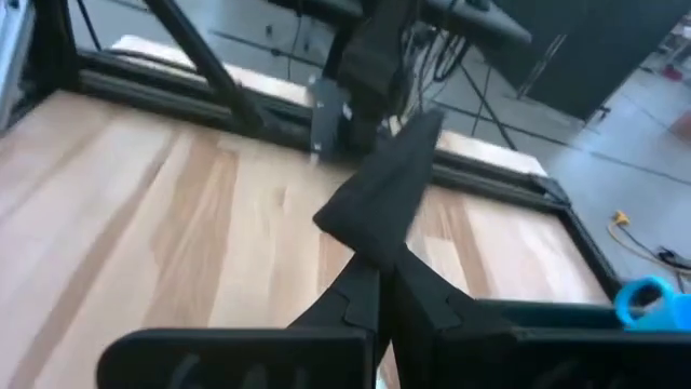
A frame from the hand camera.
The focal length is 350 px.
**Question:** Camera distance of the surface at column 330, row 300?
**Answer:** 6.9 cm.

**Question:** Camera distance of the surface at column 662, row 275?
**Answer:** 226.6 cm.

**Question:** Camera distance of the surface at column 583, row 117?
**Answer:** 380.1 cm.

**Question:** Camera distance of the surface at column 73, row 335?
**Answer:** 24.1 cm.

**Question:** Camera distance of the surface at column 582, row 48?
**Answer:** 336.1 cm.

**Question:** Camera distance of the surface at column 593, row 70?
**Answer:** 348.3 cm.

